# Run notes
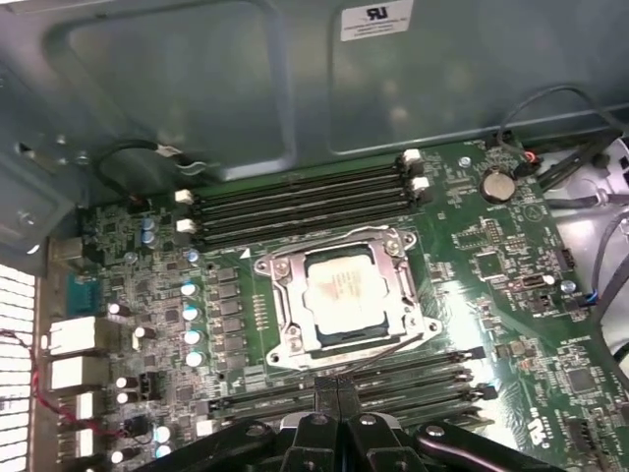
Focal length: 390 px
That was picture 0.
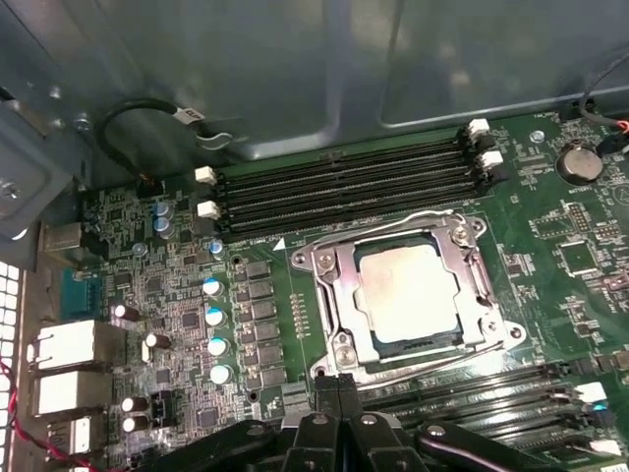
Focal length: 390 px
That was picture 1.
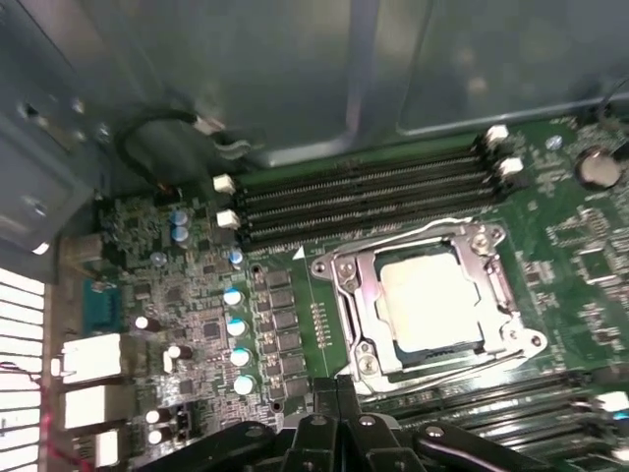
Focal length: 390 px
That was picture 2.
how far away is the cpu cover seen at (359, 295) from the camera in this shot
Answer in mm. The estimated depth of the cpu cover seen at (359, 295) from the camera is 189 millimeters.
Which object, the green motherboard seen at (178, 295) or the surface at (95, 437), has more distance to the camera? Of the green motherboard seen at (178, 295) and the surface at (95, 437), the one farther from the camera is the green motherboard seen at (178, 295).
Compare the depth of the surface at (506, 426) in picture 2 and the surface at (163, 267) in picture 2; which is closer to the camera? Weighing the surface at (506, 426) in picture 2 against the surface at (163, 267) in picture 2 for camera distance, the nearer is the surface at (506, 426) in picture 2.
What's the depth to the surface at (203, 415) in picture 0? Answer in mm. The distance from the camera to the surface at (203, 415) in picture 0 comes out to 211 millimeters.
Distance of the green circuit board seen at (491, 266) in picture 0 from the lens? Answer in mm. As far as I can tell, the green circuit board seen at (491, 266) in picture 0 is 241 millimeters from the camera.
